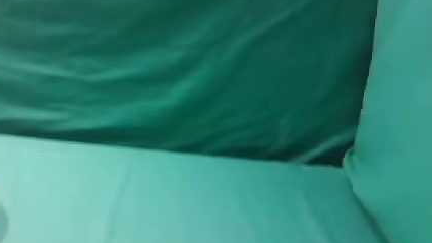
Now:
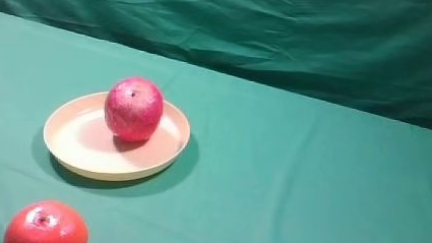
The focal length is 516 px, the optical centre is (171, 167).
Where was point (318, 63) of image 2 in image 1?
[119, 116]
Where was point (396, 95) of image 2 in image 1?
[195, 135]
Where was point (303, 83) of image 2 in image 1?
[110, 138]
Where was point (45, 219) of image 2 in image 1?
out of view
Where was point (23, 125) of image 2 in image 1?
out of view
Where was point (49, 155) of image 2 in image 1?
out of view
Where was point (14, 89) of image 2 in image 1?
out of view
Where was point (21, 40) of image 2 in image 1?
out of view
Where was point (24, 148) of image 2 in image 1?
out of view
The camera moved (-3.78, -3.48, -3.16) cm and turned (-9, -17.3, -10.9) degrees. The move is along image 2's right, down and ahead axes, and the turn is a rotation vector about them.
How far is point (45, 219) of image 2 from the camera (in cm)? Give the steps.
In image 1: out of view, so can't triangulate
Estimated depth ≈ 46.4 cm
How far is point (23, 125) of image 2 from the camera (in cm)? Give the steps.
In image 1: out of view, so can't triangulate
Estimated depth ≈ 68.2 cm
